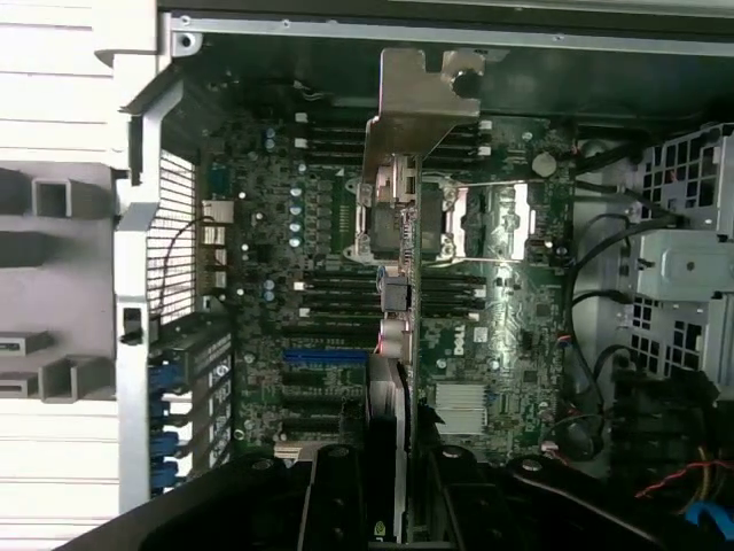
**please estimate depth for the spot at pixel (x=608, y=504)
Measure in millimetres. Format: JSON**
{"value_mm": 85}

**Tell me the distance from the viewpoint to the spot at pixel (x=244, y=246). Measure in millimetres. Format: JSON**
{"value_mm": 366}

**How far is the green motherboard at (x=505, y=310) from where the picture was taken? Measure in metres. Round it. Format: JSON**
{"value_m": 0.39}

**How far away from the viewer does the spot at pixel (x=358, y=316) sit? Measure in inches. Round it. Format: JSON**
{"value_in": 15}

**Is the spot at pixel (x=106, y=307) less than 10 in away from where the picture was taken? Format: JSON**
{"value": false}

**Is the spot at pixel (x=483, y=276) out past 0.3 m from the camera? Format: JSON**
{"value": true}

